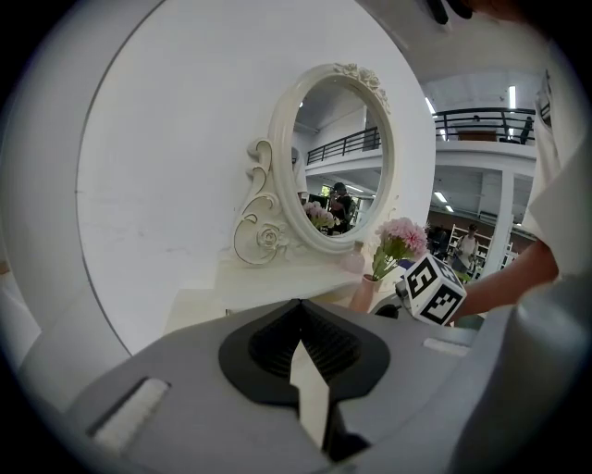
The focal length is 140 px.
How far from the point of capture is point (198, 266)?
33.0 centimetres

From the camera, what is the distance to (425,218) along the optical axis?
0.867 metres

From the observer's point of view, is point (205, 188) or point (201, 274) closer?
point (205, 188)

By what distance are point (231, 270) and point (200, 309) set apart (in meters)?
0.135

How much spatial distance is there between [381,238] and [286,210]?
255mm

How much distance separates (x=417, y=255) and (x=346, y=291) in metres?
0.230

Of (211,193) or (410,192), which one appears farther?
(410,192)

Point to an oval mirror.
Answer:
(342, 154)

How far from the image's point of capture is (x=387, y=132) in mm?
442

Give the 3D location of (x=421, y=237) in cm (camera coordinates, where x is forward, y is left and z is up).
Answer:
(24.4, -26.8, -0.4)

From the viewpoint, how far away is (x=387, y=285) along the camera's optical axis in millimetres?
499

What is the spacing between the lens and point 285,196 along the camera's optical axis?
0.335 m

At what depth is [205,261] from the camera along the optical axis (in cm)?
33.6

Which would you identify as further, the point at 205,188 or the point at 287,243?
the point at 287,243

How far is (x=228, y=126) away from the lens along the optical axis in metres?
0.258

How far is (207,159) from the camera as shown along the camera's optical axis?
0.269 meters

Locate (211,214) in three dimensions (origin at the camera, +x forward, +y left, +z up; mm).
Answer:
(311, 211, 53)

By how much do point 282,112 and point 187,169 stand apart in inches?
10.31
